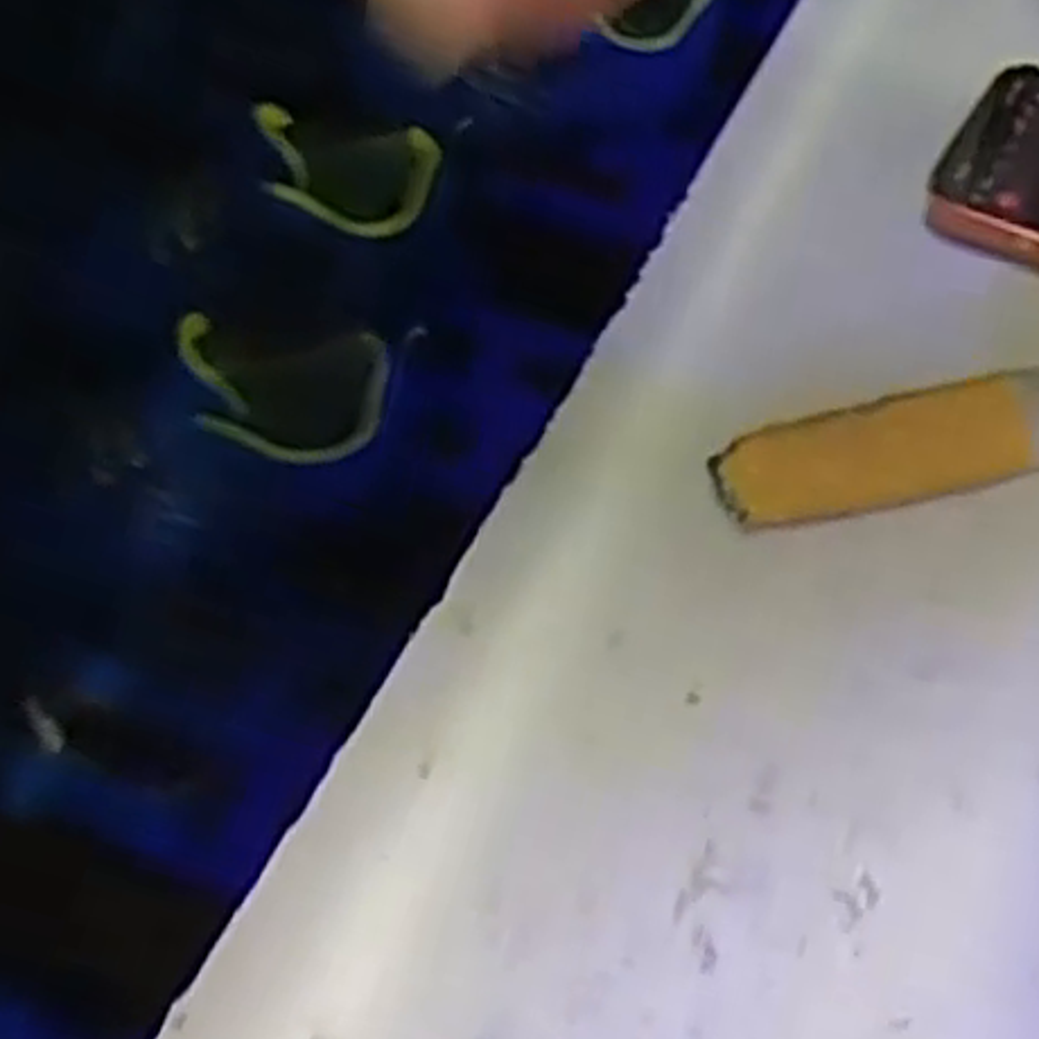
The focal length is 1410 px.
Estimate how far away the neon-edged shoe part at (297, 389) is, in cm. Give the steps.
Edges: (177, 355), (392, 373)
Physical size: about 6.3 cm
Size in pixels = sqrt((392 - 177)^2 + (373 - 355)^2) = 216 px
Depth = focal length * physical size / size in pixels = 1410 * 6.3 / 216 = 41.1 cm
